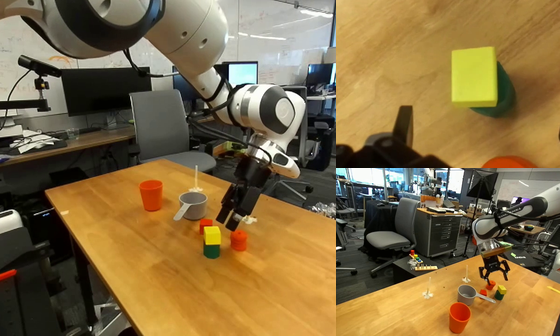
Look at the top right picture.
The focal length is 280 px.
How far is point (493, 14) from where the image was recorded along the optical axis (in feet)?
0.81

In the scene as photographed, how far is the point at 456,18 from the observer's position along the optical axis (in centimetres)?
25.9

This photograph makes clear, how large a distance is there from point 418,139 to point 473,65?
0.337ft

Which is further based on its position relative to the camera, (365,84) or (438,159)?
(365,84)

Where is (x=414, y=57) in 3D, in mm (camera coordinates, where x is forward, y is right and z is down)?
(264, -32, -25)

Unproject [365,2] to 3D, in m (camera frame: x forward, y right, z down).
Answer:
(0.300, -0.090, -0.089)

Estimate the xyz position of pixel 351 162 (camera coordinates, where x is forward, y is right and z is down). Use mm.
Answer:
(104, -37, 30)

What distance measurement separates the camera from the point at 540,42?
0.23 metres

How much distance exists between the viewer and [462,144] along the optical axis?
0.23 meters

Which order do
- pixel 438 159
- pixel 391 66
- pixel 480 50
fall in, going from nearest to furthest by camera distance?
pixel 438 159, pixel 480 50, pixel 391 66

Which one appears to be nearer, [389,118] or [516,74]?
[516,74]

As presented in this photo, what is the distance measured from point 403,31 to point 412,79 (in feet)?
0.17

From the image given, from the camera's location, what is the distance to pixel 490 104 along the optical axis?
0.562ft

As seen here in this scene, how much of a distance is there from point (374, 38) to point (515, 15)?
0.14 meters

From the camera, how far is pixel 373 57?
279mm

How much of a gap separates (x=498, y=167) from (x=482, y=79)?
2.24 inches

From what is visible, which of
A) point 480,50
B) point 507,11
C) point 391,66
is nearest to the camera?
point 480,50

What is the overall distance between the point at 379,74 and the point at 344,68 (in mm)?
44

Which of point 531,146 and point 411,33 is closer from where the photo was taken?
point 531,146

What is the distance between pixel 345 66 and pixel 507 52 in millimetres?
167

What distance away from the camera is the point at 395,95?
26.0 cm

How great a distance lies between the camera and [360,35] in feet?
0.95

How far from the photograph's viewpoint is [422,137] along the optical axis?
0.24 meters
